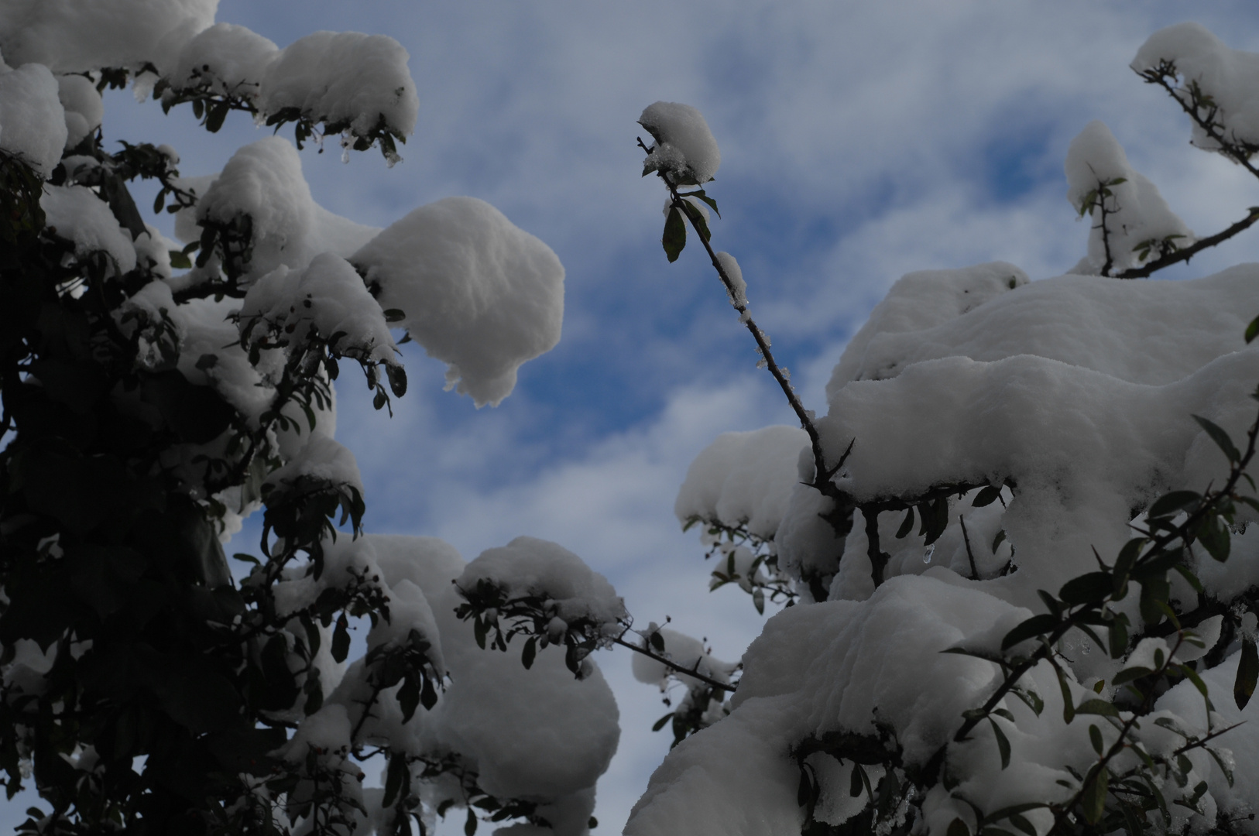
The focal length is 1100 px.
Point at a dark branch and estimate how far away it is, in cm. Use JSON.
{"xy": [676, 665], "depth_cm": 80.9}
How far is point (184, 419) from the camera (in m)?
0.929
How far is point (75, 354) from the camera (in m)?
0.916
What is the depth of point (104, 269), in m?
0.937
